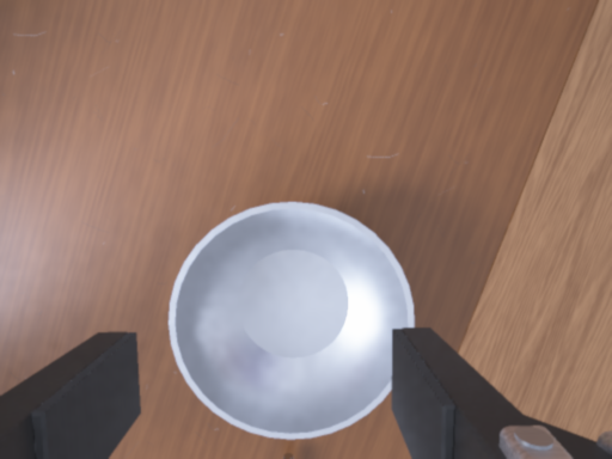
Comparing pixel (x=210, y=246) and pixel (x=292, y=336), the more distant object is pixel (x=292, y=336).
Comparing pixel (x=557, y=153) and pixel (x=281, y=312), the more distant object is pixel (x=557, y=153).
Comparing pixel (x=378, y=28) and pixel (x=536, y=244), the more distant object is pixel (x=536, y=244).
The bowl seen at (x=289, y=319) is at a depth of 0.221 metres.
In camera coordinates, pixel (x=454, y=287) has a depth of 0.224 metres.
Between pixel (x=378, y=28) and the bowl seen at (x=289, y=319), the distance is 0.162 metres.
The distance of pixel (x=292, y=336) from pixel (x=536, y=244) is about 1.158 metres.
